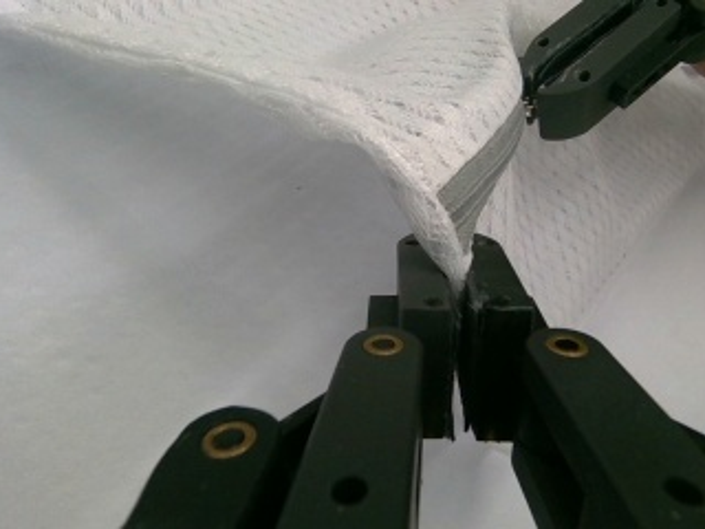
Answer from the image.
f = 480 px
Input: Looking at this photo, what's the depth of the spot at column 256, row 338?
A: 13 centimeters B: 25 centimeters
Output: A: 13 centimeters
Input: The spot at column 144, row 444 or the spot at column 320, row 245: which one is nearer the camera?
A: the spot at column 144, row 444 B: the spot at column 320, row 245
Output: A: the spot at column 144, row 444
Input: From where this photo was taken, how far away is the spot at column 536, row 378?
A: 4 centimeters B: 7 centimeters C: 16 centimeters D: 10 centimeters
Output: B: 7 centimeters
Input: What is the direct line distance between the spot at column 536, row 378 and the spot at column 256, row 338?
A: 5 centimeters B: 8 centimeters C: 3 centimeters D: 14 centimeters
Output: B: 8 centimeters
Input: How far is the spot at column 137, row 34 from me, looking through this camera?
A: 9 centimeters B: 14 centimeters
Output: B: 14 centimeters
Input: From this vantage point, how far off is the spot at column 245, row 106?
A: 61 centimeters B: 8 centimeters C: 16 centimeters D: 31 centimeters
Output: C: 16 centimeters
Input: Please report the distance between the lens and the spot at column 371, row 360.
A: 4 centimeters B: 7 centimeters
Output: B: 7 centimeters
